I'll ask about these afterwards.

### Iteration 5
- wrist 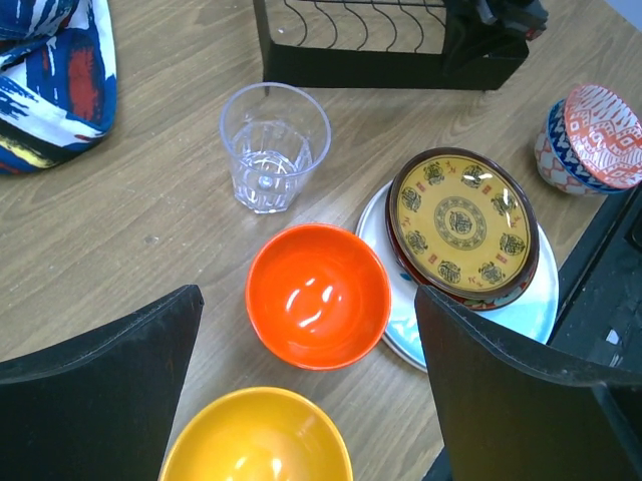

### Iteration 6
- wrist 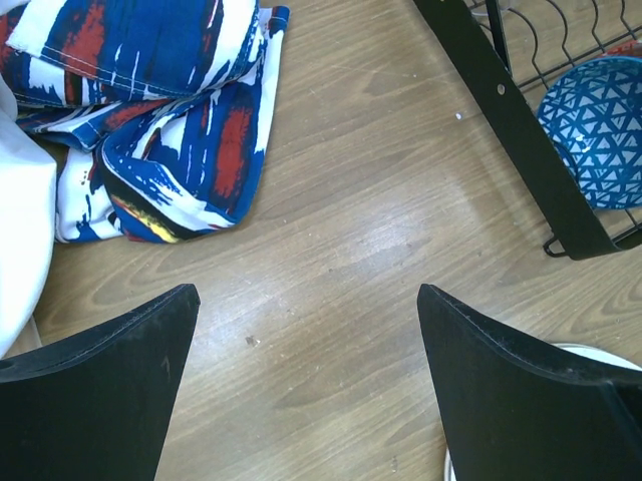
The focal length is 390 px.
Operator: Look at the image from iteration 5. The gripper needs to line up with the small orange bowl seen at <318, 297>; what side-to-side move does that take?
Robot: For the small orange bowl seen at <318, 297>: 0.002 m right.
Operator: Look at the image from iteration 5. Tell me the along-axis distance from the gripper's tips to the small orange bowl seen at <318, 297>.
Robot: Approx. 0.093 m.
